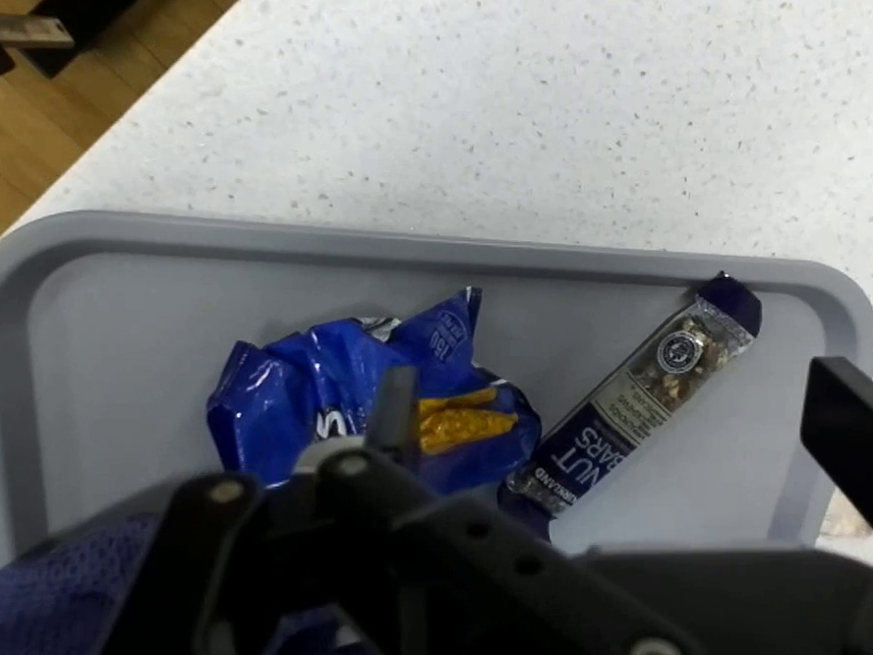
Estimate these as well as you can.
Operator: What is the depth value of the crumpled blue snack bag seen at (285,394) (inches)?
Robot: It's roughly 11.1 in from the lens.
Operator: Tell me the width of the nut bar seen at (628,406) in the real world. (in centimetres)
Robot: About 3.4 cm.
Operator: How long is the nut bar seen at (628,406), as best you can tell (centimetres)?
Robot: close to 14.2 cm
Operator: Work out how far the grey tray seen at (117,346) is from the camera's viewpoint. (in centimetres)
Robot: Somewhere near 31.0 cm.
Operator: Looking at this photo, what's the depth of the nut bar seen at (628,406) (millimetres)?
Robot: The depth is 338 mm.
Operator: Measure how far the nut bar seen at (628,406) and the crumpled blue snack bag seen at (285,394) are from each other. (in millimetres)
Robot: Just about 157 mm.
